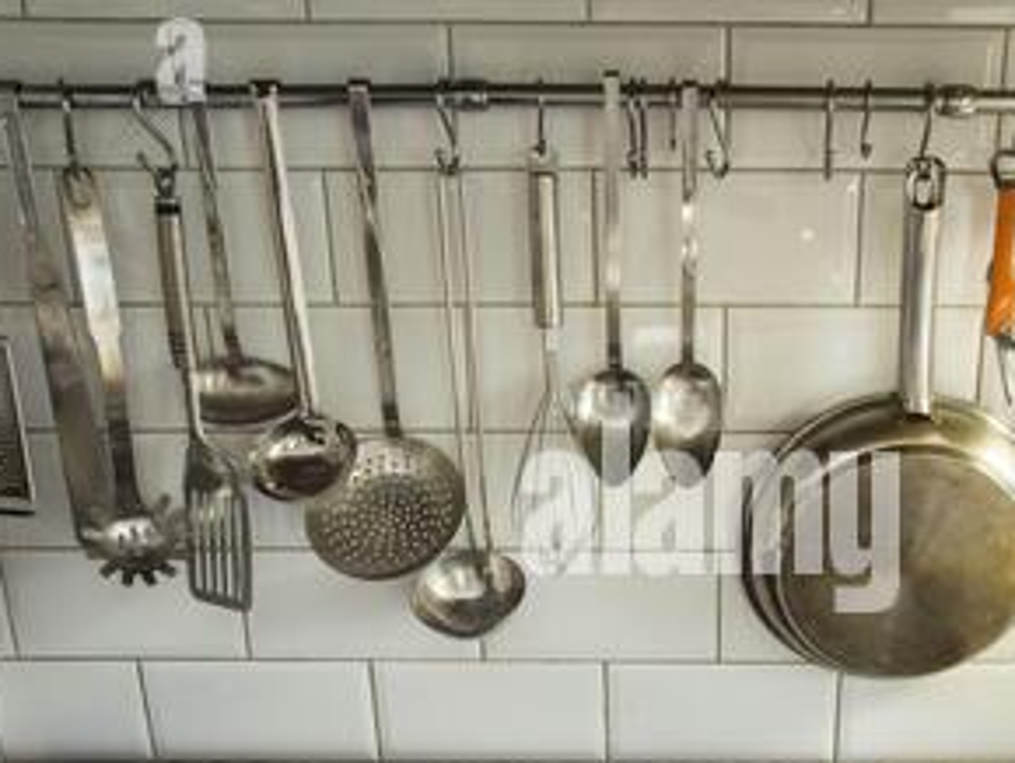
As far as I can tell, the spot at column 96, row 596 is 1.28 meters from the camera.
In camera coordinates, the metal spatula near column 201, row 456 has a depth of 1.22 meters.
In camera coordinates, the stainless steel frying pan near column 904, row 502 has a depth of 1.21 meters.
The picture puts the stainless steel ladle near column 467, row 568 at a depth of 1.27 meters.
